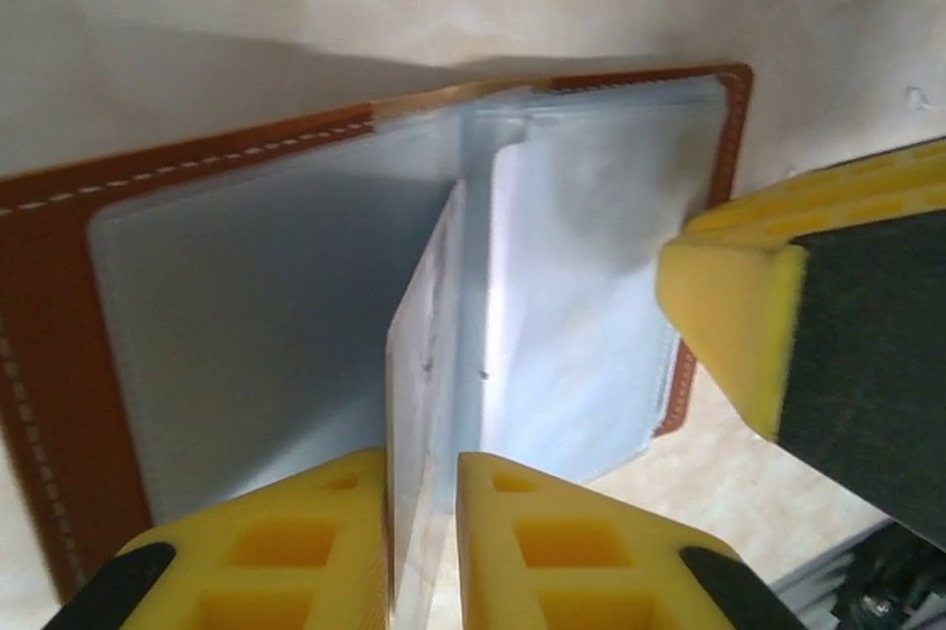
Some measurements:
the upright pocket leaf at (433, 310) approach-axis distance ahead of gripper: 1.3 inches
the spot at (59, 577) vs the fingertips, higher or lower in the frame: lower
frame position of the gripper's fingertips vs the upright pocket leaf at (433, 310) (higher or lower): lower
